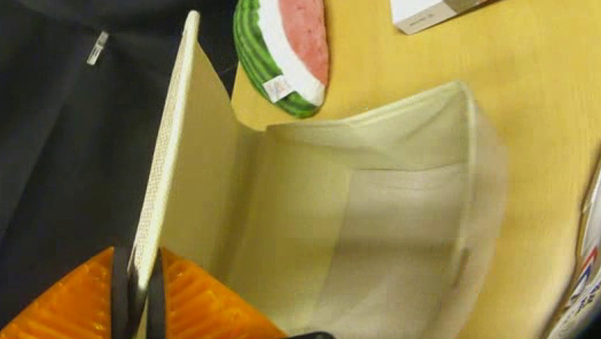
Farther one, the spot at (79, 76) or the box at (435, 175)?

spot at (79, 76)

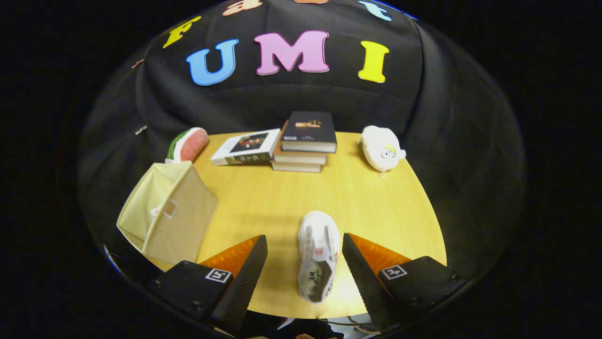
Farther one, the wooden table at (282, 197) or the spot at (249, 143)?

spot at (249, 143)

